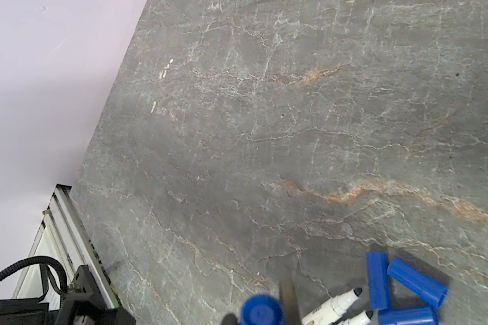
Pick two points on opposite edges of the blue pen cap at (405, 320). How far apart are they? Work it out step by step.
True span: about 3.5 cm
Edges: (378, 323), (437, 317)
Apparent span = sqrt((437 - 378)^2 + (323 - 317)^2) = 59 px
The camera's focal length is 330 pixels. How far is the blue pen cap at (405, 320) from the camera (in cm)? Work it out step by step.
Distance = focal length * true span / apparent span = 330 * 3.5 / 59 = 19.6 cm
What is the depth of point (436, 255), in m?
0.214
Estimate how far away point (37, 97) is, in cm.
56.9
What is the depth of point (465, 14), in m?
0.235
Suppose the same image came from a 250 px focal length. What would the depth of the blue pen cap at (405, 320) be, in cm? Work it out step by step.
Distance = focal length * true span / apparent span = 250 * 3.5 / 59 = 14.8 cm
